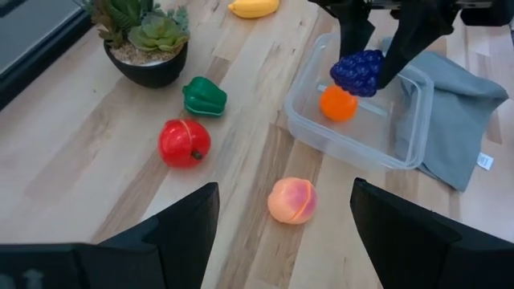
Roughly how far is the red fruit seen at (185, 137) from the orange toy fruit seen at (293, 197) in the actual scene? No need to be exact. Reply in plain English.
Straight line: 13 cm.

The red fruit seen at (185, 137) — how wide is it in reality? No need to be exact. Reply in plain English.
Roughly 6 cm.

Before the grasp: does the orange toy fruit seen at (293, 197) fit within a 3.5 cm grip aperture?
No

